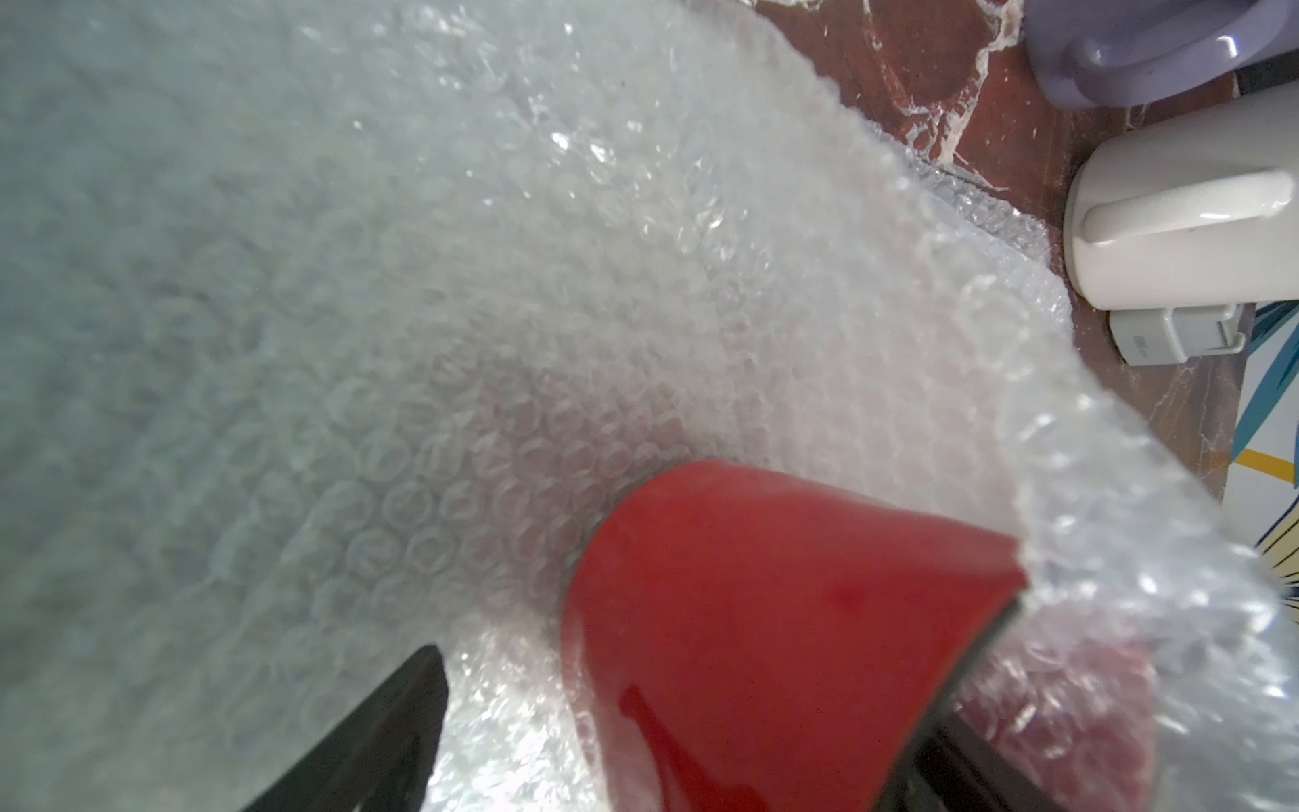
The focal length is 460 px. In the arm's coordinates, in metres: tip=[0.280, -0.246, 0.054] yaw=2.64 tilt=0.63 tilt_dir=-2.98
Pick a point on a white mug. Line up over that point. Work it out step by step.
White mug: at (1179, 210)
Spot straight below the gripper: (594, 597)
Error right in the image ≈ 0.228 m
Error up in the image ≈ 0.112 m
Image right, in the arm's axes = (cos(yaw), sin(yaw)) = (cos(2.64), sin(2.64)) = (-0.877, 0.481)
Image up, in the arm's axes = (-sin(yaw), cos(yaw)) = (-0.481, -0.877)
Move = error right × image right + error up × image up = 0.228 × (-0.877, 0.481) + 0.112 × (-0.481, -0.877) = (-0.254, 0.011) m
New position = tip + move = (0.280, -0.246) + (-0.254, 0.011) = (0.026, -0.235) m
Length of the move = √((-0.254)² + 0.011²) = 0.254 m
Already lined up (within 0.02 m)? 0.254 ≥ 0.02, so no
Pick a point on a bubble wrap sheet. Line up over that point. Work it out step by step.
Bubble wrap sheet: at (426, 266)
Spot straight below the gripper: (594, 597)
Error right in the image ≈ -0.036 m
Error up in the image ≈ 0.077 m
Image right, in the arm's axes = (cos(yaw), sin(yaw)) = (cos(2.64), sin(2.64)) = (-0.877, 0.481)
Image up, in the arm's axes = (-sin(yaw), cos(yaw)) = (-0.481, -0.877)
Move = error right × image right + error up × image up = -0.036 × (-0.877, 0.481) + 0.077 × (-0.481, -0.877) = (-0.005, -0.085) m
New position = tip + move = (0.280, -0.246) + (-0.005, -0.085) = (0.275, -0.331) m
Length of the move = √((-0.005)² + (-0.085)²) = 0.085 m
Already lined up (within 0.02 m)? 0.085 ≥ 0.02, so no
